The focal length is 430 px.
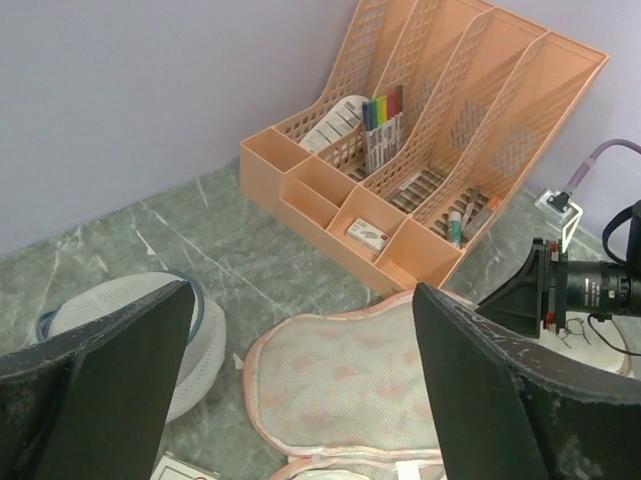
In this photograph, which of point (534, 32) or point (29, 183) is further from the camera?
point (534, 32)

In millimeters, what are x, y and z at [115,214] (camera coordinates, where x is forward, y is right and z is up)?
(586, -279, 35)

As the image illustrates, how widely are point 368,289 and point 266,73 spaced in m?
0.346

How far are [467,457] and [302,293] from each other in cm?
46.4

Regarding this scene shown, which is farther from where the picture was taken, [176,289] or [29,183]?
[29,183]

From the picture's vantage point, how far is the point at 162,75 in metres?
0.521

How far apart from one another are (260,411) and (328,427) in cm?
6.9

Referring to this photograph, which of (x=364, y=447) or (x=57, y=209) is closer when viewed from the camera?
(x=364, y=447)

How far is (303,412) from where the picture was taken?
1.419 ft

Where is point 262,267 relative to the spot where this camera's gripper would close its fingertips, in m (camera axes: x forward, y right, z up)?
(0.423, -0.070, -0.018)

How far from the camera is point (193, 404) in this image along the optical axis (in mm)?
412

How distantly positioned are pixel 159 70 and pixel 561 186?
0.703 meters

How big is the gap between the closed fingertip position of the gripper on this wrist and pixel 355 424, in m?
0.336

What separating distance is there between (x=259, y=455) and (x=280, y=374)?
79 millimetres

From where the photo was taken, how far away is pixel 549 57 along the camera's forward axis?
22.84 inches

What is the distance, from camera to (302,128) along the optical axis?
70.2 cm

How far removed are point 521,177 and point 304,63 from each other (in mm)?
363

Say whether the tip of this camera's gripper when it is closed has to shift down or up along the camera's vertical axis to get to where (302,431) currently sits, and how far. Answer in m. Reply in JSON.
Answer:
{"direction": "down", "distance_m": 0.172}

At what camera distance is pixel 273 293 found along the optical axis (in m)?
0.549

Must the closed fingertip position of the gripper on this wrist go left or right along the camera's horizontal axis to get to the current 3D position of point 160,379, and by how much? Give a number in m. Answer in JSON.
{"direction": "left", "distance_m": 0.039}

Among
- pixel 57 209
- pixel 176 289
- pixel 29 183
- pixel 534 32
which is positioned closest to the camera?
pixel 176 289

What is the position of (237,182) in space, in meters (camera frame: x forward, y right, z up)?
(0.670, -0.128, 0.089)

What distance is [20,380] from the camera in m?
0.067

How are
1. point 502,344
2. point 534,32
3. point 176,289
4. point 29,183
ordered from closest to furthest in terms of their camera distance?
point 502,344, point 176,289, point 29,183, point 534,32

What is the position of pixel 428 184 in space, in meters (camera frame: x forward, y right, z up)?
(0.740, 0.184, 0.095)

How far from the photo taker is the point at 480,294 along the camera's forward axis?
607mm

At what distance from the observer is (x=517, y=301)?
46.1 centimetres
